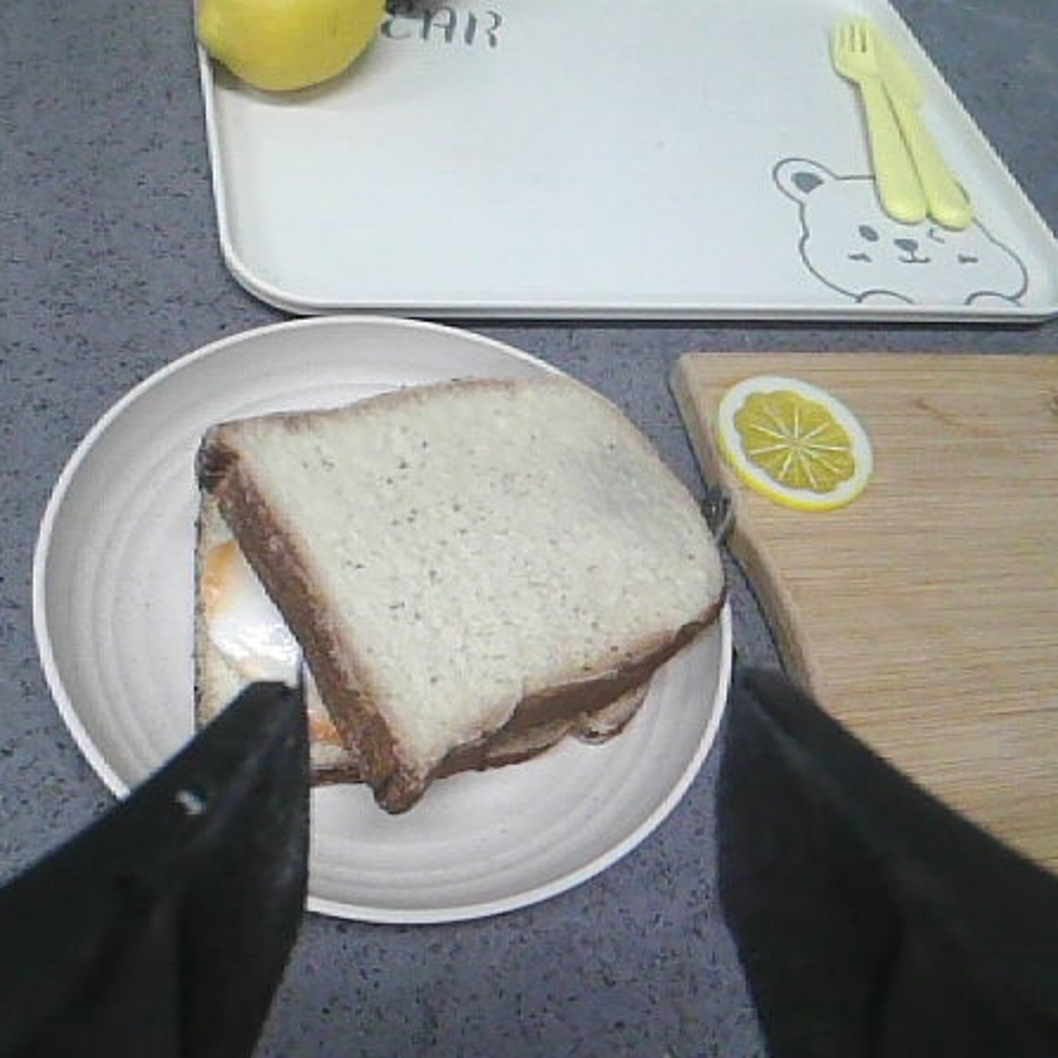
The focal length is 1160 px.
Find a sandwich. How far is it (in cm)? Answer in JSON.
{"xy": [441, 583], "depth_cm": 30.3}
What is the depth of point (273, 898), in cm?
10.2
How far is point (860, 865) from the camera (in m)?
0.085
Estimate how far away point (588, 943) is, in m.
0.309
